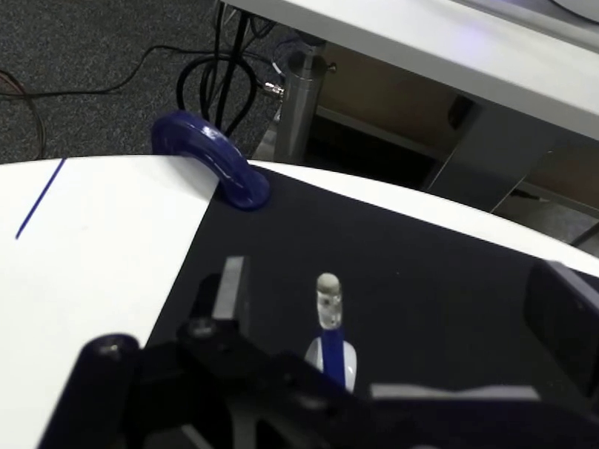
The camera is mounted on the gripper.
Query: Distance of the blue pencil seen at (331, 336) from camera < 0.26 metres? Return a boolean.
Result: True
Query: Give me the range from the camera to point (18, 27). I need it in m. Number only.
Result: 1.331
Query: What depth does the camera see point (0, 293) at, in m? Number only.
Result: 0.296
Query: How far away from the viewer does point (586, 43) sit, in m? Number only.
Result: 0.430
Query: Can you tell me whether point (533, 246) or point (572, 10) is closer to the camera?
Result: point (533, 246)
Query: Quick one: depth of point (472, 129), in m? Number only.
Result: 0.522
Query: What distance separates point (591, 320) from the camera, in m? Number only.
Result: 0.126
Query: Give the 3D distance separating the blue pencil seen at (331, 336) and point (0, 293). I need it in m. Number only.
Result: 0.227
